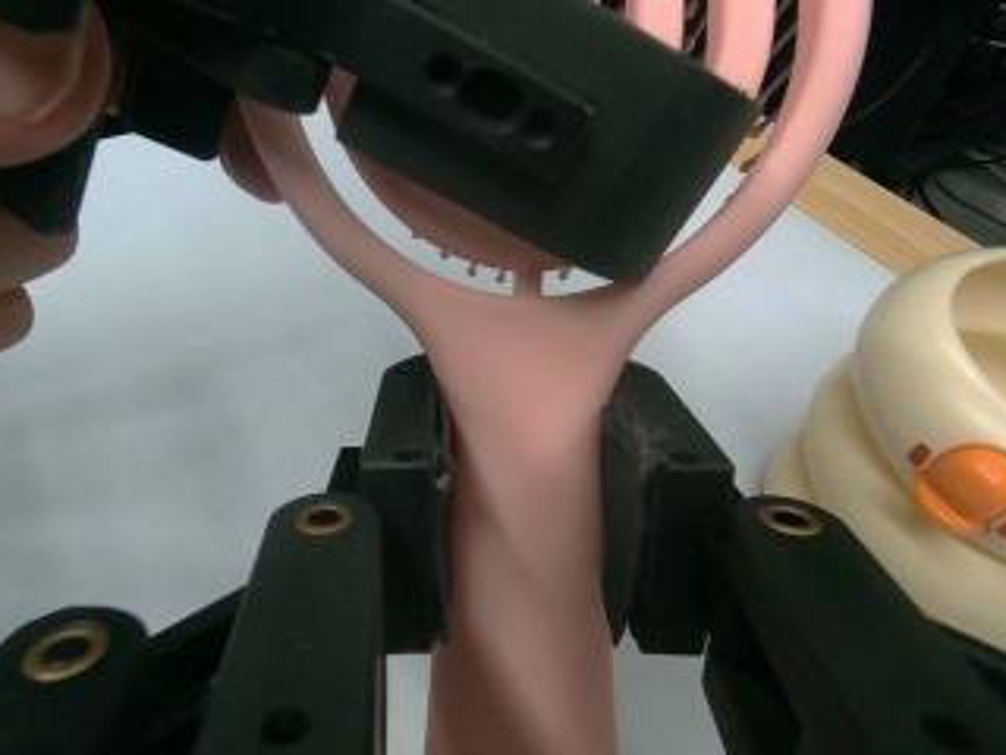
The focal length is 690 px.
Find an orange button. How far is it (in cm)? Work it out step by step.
Location: (969, 479)
Opposite edges: (935, 519), (1002, 453)
Apparent size = √((1002 - 935)² + (519 - 453)²) = 94 px
Real size ≈ 2.0 cm
Depth = focal length · real size / apparent size = 690 · 2.0 / 94 = 14.7 cm
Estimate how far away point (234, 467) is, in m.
0.248
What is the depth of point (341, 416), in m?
0.265
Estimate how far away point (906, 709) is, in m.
0.047
